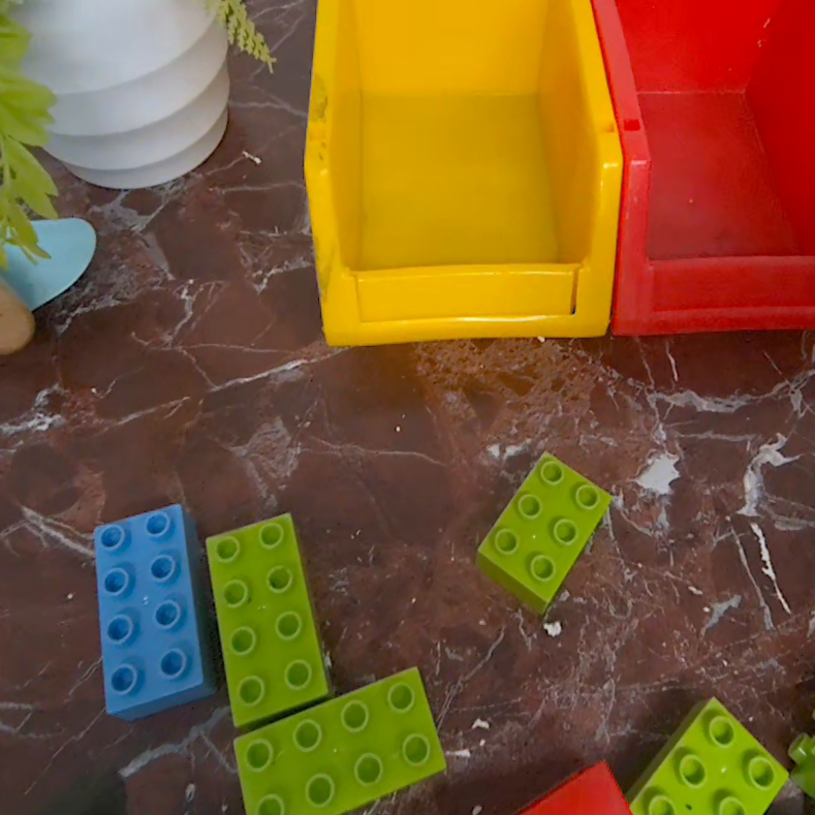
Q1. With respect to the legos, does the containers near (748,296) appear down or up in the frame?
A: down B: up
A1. B

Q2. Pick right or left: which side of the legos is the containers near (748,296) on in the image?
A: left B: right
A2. B

